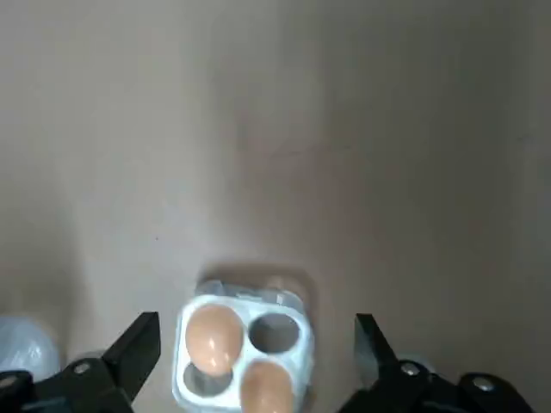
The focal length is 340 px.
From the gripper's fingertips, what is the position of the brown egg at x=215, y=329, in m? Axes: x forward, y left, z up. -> (0.082, 0.036, -0.034)
